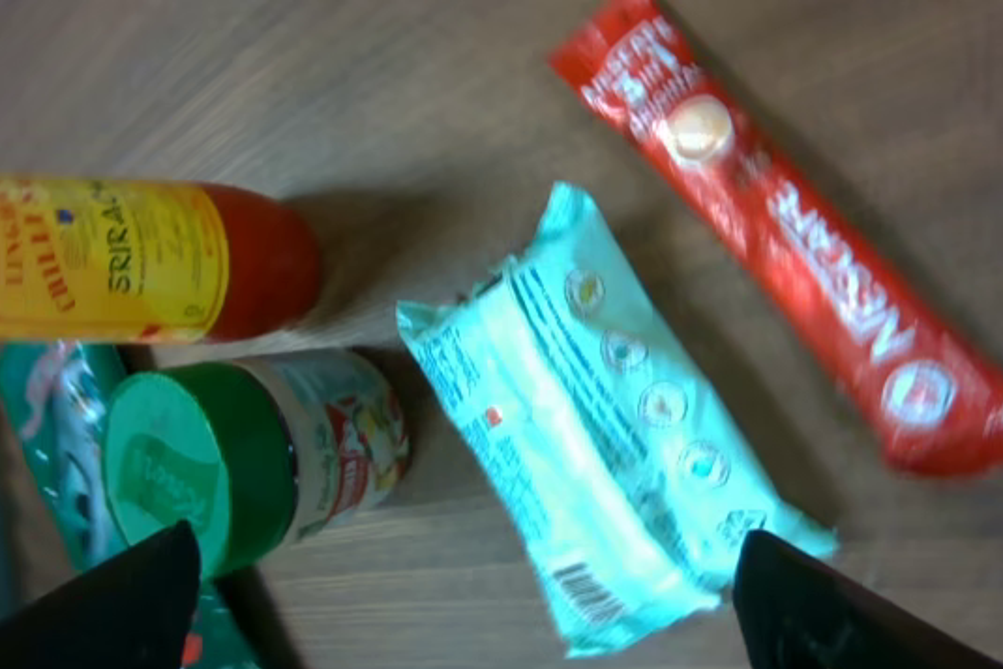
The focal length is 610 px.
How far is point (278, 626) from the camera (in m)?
0.284
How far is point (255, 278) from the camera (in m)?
0.219
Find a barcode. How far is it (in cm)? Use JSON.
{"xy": [591, 598], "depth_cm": 16.8}
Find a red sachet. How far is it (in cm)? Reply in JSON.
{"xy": [953, 413], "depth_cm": 13.8}
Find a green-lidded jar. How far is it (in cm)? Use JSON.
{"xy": [257, 446], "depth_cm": 17.1}
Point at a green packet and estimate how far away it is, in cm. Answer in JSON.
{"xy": [578, 400], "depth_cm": 16.0}
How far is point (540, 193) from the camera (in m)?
0.200
